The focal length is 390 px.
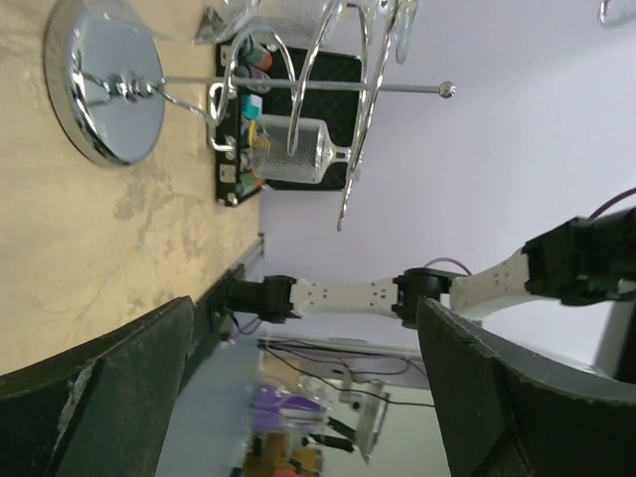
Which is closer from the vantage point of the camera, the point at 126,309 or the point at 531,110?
the point at 126,309

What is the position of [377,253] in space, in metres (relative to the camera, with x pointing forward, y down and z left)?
(1.026, 0.032, -0.139)

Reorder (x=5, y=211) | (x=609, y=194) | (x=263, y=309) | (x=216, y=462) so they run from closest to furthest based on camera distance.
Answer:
1. (x=5, y=211)
2. (x=263, y=309)
3. (x=216, y=462)
4. (x=609, y=194)

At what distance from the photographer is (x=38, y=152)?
0.29 m

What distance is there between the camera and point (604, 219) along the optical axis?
1.199 ft

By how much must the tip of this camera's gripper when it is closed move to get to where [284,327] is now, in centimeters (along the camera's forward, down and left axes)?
(95.2, 21.9, 10.5)

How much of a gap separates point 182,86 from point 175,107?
3.5cm

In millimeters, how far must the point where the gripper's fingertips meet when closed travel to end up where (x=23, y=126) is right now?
261

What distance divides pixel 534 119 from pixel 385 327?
0.64 meters

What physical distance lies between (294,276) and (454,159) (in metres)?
0.51

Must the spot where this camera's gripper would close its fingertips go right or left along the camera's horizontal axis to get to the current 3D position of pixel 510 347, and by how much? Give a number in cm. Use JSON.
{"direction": "right", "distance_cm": 5.4}

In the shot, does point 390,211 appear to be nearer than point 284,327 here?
Yes

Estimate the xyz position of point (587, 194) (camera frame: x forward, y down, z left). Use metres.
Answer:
(0.934, -0.115, -0.642)

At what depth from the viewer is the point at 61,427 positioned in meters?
0.07

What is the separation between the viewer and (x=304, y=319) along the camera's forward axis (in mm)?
1090

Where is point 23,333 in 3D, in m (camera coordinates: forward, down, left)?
(0.288, 0.069, 0.226)

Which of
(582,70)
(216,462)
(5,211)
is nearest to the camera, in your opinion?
(5,211)

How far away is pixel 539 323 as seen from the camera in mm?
1029

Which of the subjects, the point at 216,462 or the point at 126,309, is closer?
the point at 126,309

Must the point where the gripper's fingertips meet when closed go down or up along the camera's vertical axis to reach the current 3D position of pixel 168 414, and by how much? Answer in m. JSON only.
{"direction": "down", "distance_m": 0.031}

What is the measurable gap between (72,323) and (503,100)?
93.9 centimetres

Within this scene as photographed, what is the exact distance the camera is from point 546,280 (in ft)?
1.40

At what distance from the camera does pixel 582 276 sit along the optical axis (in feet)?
1.26

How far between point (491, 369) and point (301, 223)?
946mm

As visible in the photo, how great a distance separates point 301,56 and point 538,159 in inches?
23.80

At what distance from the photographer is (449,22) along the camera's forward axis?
0.86 m

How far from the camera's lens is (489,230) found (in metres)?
0.98
